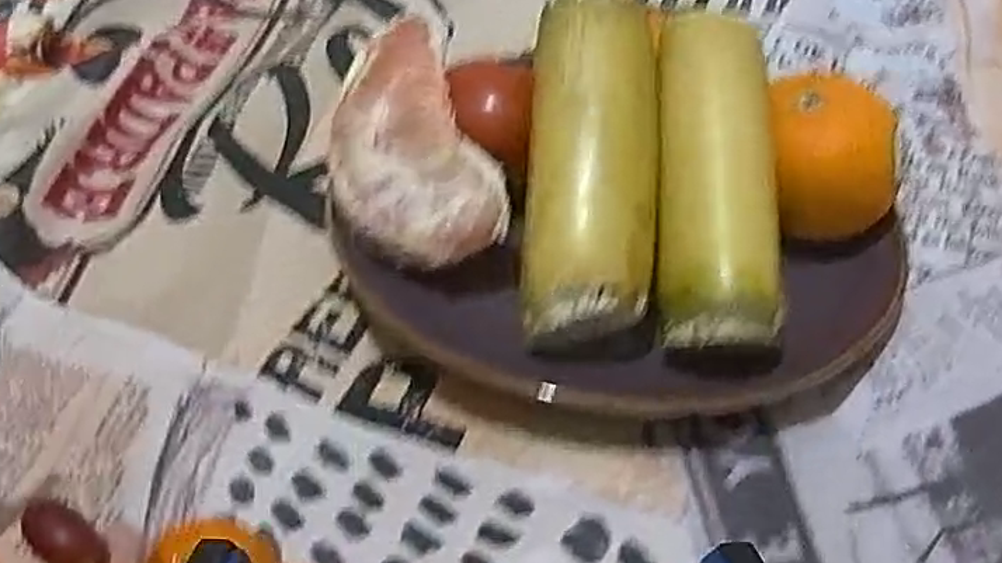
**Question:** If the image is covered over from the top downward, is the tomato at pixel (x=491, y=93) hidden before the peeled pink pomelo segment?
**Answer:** yes

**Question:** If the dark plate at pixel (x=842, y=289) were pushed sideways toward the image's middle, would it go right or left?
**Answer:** left

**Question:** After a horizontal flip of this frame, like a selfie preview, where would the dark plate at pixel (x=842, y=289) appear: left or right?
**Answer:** left

